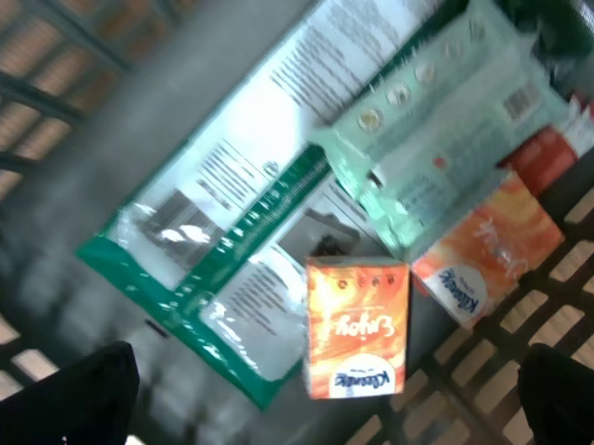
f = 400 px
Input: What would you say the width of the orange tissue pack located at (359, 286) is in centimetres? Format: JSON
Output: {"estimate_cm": 5.2}
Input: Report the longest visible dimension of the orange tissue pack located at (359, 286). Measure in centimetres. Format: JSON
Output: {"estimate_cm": 7.5}
